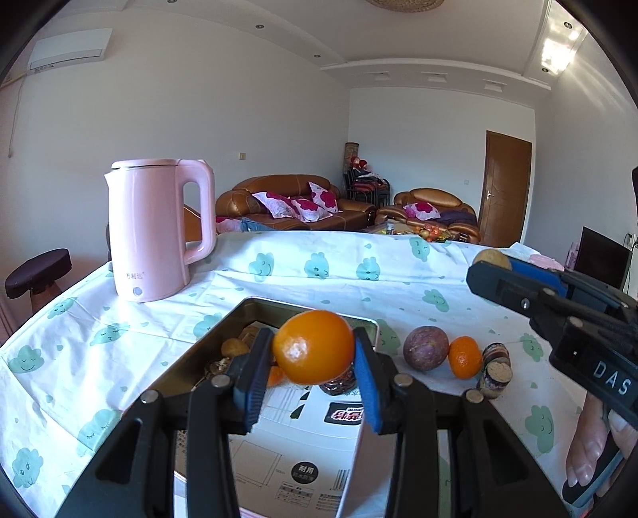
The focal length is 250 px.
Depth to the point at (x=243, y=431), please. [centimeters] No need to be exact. Roughly 7 cm.
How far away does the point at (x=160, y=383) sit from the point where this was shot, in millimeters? Roughly 148 mm.
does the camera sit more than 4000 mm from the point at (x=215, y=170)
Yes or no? No.
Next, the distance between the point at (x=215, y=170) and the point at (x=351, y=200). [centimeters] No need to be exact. Roughly 217 cm.
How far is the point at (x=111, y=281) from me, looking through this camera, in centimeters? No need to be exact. Roughly 33 cm.
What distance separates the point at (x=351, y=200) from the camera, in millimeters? Roughly 3698 mm.
